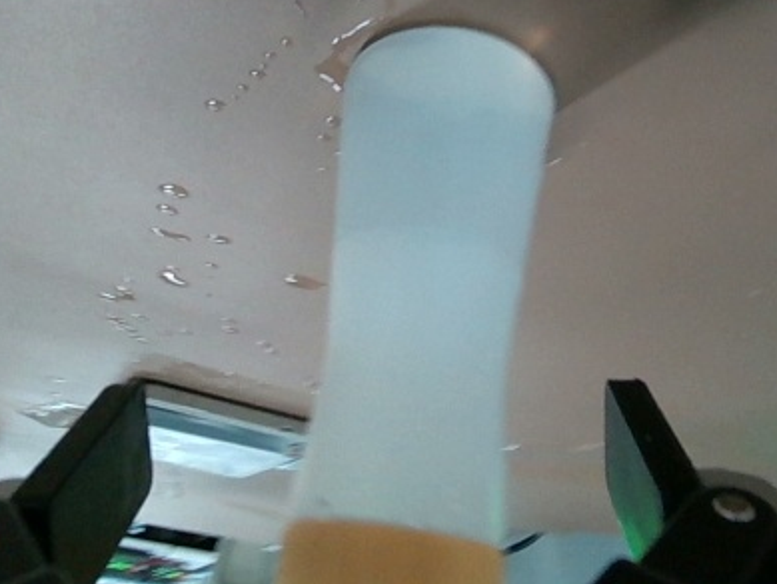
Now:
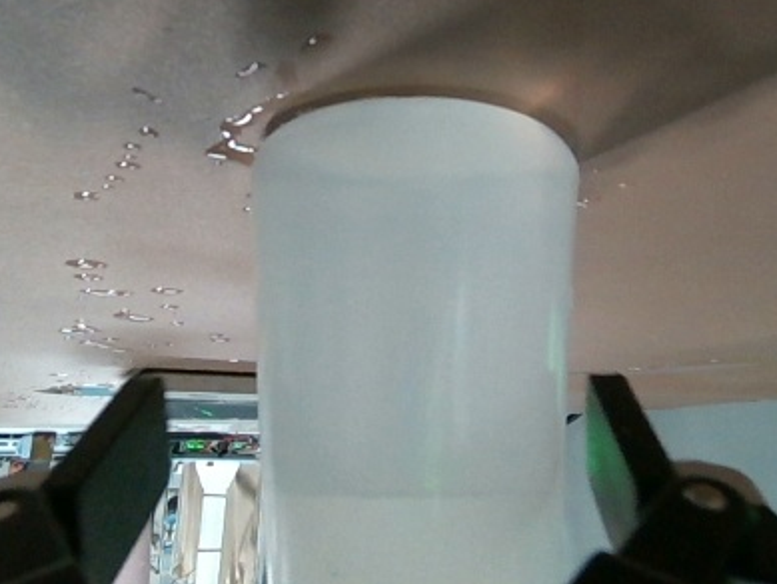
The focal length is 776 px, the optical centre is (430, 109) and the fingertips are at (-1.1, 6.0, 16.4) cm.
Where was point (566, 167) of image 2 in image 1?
[545, 111]
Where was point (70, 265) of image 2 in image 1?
[160, 190]
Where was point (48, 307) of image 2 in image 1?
[110, 253]
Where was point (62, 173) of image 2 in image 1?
[211, 74]
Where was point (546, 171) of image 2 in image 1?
[531, 113]
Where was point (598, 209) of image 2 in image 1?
[562, 168]
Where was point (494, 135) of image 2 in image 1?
[506, 71]
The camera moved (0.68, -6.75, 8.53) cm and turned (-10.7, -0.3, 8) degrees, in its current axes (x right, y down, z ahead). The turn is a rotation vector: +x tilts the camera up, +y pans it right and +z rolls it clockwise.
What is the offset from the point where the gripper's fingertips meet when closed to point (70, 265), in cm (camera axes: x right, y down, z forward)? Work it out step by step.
In image 1: (160, 190)
Lens distortion: small
With the camera's turn undone = (160, 190) rotated by (10.7, 0.3, -8) degrees = (170, 81)
Disparity in y = 81 - 265 = -184 px
Pixels from centre = 81 - 109 = -28 px
Depth = (focal length * move down - pixels from centre * move ahead) / disparity = (776 * (-6.75) - (-28) * 8.53) / (-184) = (-5238 - (-238.84)) / (-184) = -4999.16 / (-184) = 27.2 cm
Right of the camera = (x - centre x) * depth / focal length = (70 - 430) * 27.2 / 776 = -12.6 cm
Down from the camera = (y - centre y) * depth / focal length = (265 - 109) * 27.2 / 776 = 5.5 cm
Offset = (right, down, depth) - fingertips = (-12.6, 5.5, 27.2) - (-1.1, 6.0, 16.4) = (-11.5, -0.5, 10.8) cm
Is that point where the fingertips would close? no
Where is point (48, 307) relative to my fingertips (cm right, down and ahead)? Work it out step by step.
In image 1: (110, 253)
Lens distortion: small
With the camera's turn undone = (110, 253) rotated by (10.7, 0.3, -8) degrees = (134, 148)
Disparity in y = 148 - 307 = -159 px
Pixels from centre = 148 - 109 = 39 px
Depth = (focal length * move down - pixels from centre * move ahead) / disparity = (776 * (-6.75) - 39 * 8.53) / (-159) = (-5238 - 332.67) / (-159) = -5570.67 / (-159) = 35.0 cm
Right of the camera ~ -17.4 cm
Down from the camera ~ 9.0 cm
Offset = (right, down, depth) - fingertips = (-17.4, 9.0, 35.0) - (-1.1, 6.0, 16.4) = (-16.3, 3.0, 18.6) cm
Is that point where the fingertips would close? no
